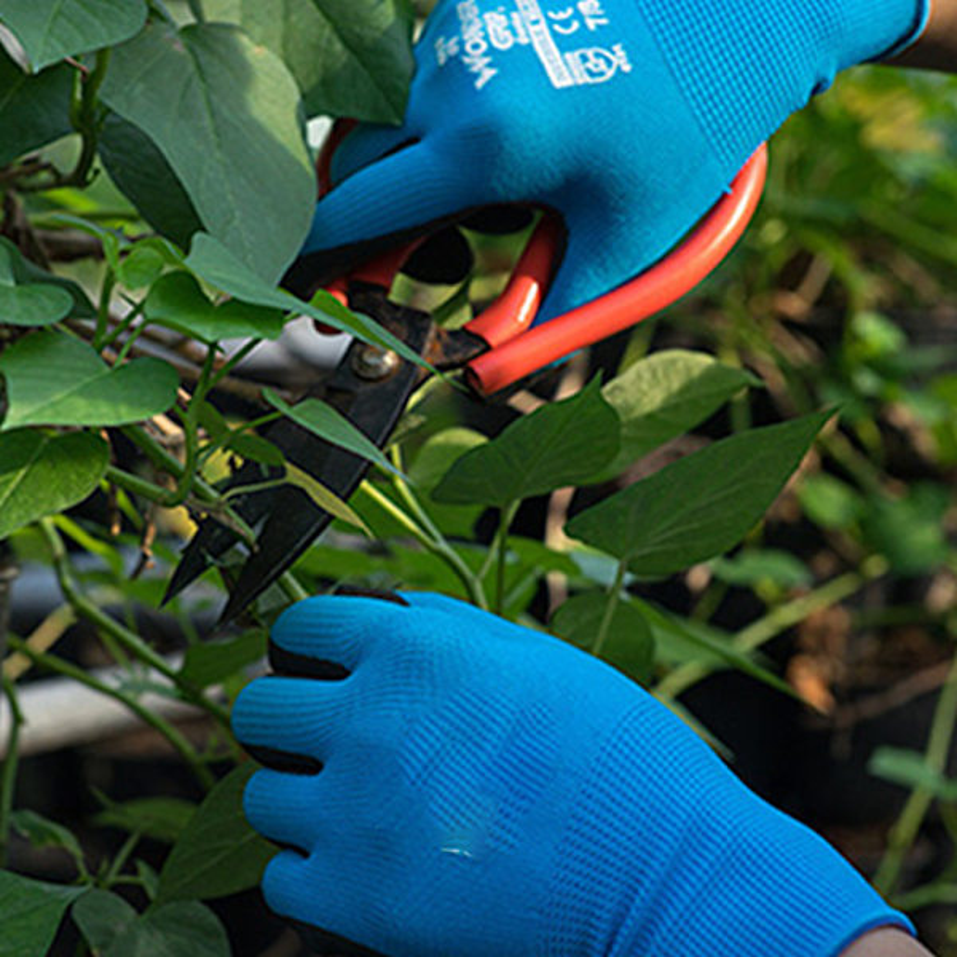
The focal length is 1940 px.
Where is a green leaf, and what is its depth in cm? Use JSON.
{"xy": [222, 133], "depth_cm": 46.6}
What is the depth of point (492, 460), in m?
0.51
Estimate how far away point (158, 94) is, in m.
0.46
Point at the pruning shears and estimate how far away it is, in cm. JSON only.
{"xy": [439, 350], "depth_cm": 54.0}
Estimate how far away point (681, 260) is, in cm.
56.5
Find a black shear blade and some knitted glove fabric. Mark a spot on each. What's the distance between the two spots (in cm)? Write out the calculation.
Black shear blade: at (316, 458), depth ≈ 50.9 cm
Knitted glove fabric: at (515, 801), depth ≈ 49.3 cm
Difference in the image plane ≈ 10.2 cm
Depth difference = 50.9 - 49.3 = 1.6 cm
Distance = √(difference in the image plane² + depth difference²) = √(10.2² + 1.6²) = 10.3 cm
